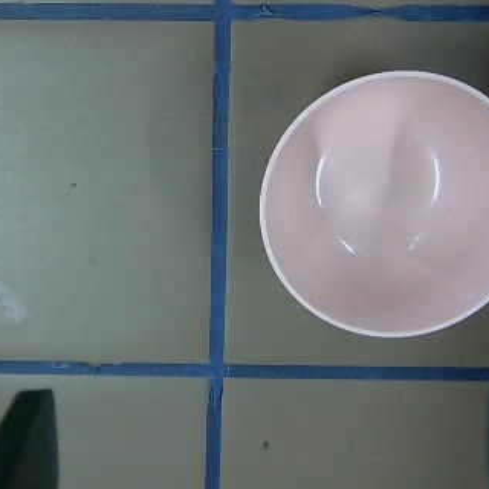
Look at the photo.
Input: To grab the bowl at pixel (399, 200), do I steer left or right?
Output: right
